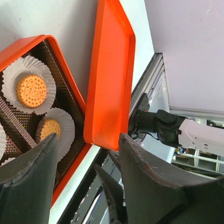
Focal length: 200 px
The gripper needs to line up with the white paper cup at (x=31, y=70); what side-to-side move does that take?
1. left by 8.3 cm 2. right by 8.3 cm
1
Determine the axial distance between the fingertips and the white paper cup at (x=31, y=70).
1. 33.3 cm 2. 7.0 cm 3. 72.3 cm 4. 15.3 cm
4
